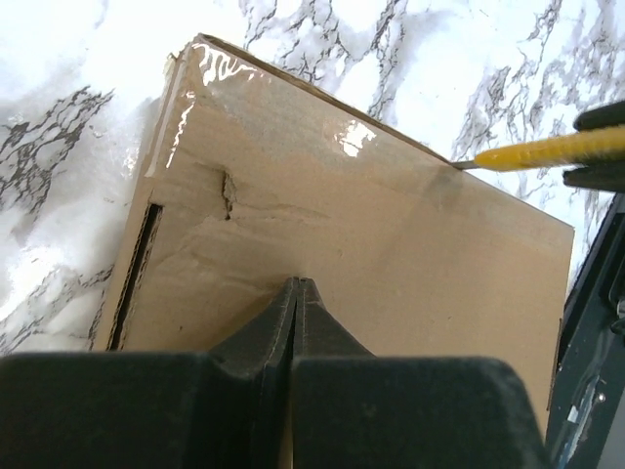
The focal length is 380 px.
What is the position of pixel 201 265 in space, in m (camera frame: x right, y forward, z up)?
(-0.041, 0.139, -0.009)

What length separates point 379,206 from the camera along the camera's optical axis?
0.174 metres

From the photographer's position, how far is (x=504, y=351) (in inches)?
8.50

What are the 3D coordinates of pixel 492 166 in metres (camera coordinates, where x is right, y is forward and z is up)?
(0.079, 0.169, 0.032)

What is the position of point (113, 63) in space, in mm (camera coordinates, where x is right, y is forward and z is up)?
(-93, 174, 81)

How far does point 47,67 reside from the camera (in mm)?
162

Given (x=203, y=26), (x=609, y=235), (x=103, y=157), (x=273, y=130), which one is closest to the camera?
(x=273, y=130)

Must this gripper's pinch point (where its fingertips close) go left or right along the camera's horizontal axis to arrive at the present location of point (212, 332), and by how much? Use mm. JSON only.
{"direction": "left", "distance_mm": 32}

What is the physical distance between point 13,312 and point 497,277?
23.4 centimetres

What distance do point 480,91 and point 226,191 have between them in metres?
0.252

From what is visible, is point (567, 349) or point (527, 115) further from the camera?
point (567, 349)

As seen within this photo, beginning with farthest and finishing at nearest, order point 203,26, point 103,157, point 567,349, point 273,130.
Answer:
point 567,349 → point 203,26 → point 103,157 → point 273,130

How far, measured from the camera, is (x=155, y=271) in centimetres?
13.0

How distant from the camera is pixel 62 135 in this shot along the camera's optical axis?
0.541ft

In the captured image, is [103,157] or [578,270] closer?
[103,157]

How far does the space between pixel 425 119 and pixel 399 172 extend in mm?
115

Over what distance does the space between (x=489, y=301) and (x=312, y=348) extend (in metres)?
0.162

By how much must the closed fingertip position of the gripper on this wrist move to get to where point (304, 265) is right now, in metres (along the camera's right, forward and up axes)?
(0.002, 0.009, 0.008)

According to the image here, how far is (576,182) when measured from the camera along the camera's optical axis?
139mm

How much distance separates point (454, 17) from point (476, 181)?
16.2 cm

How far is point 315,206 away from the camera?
0.159 metres

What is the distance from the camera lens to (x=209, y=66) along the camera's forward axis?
137 mm

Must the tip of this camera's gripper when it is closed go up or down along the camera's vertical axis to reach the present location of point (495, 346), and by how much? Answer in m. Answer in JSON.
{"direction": "down", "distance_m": 0.041}

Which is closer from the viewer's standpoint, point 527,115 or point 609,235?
point 527,115

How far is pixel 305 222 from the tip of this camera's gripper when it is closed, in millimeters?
27

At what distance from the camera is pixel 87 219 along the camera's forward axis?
0.170 meters

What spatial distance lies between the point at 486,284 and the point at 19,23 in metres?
0.250
